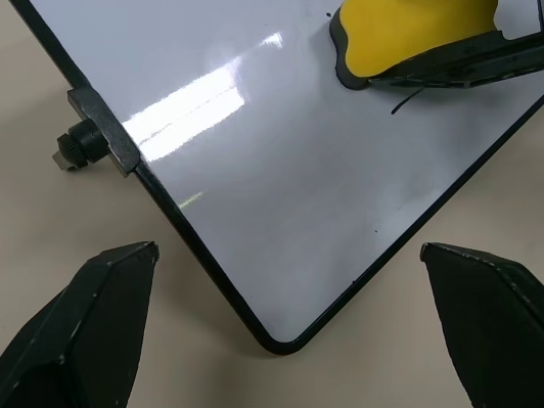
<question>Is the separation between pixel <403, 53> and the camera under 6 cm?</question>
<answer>No</answer>
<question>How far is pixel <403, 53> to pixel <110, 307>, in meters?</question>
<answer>roughly 0.137 m</answer>
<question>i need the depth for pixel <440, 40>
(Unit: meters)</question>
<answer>Somewhere near 0.156 m.</answer>
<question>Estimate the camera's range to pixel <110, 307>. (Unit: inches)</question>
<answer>I'd say 2.9 in.</answer>
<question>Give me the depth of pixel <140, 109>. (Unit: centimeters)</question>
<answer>Depth: 12.7 cm.</answer>
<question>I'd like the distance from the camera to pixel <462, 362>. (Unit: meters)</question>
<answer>About 0.087 m from the camera.</answer>
